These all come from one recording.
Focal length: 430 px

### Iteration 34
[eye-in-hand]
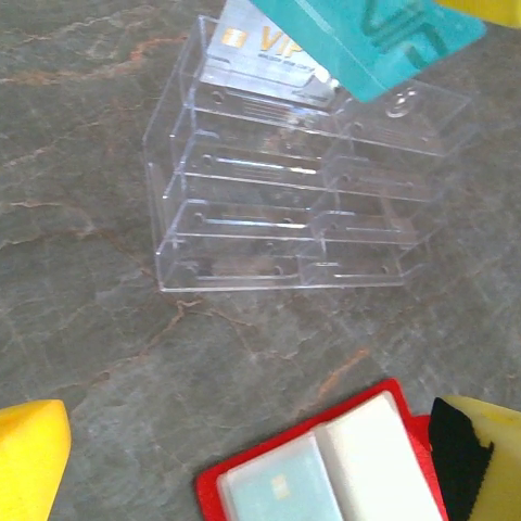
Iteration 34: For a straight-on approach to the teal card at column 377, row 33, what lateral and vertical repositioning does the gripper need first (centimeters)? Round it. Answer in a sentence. Translate 5 cm right and 8 cm up.
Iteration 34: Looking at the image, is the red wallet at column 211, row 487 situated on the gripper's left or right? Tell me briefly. Easy: left.

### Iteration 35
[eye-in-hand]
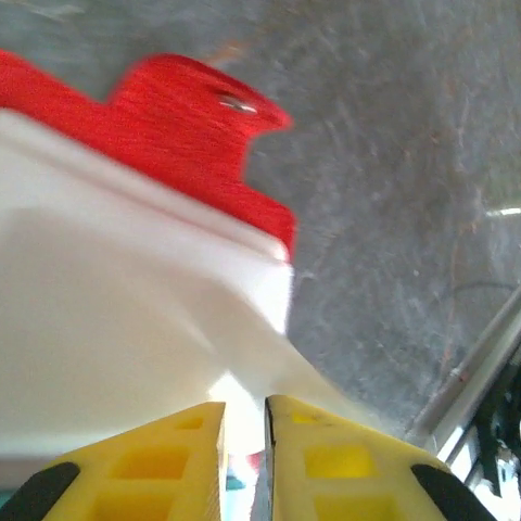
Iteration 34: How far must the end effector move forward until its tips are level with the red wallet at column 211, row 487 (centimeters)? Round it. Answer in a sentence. I'd say 7 cm.
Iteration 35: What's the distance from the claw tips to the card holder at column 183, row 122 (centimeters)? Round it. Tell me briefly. 9 cm.
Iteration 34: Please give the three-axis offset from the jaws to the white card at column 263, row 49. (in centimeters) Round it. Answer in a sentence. Go 1 cm right, 7 cm up and 17 cm forward.
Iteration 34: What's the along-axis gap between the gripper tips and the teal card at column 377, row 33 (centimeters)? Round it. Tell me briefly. 12 cm.
